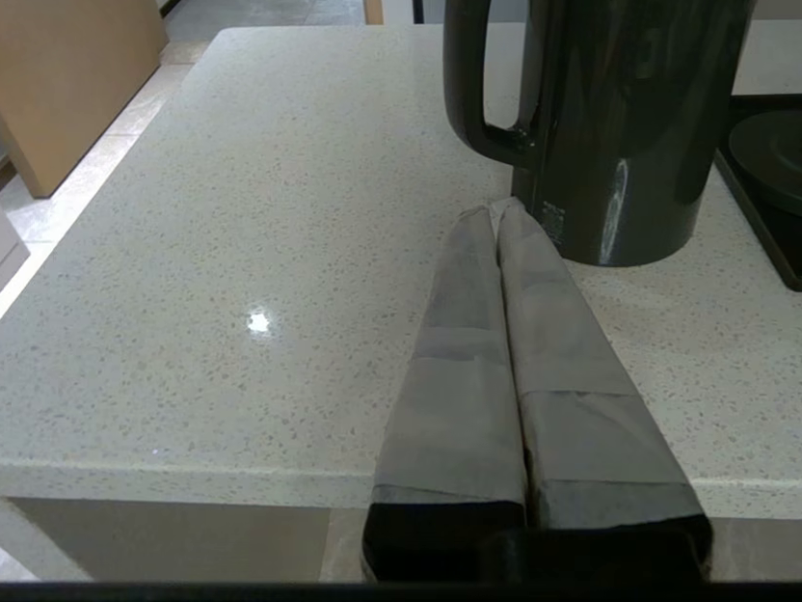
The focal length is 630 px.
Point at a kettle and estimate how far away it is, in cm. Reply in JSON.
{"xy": [638, 81], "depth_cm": 35.9}
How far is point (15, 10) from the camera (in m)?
2.07
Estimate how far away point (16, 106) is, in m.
2.08
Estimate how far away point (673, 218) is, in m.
0.43
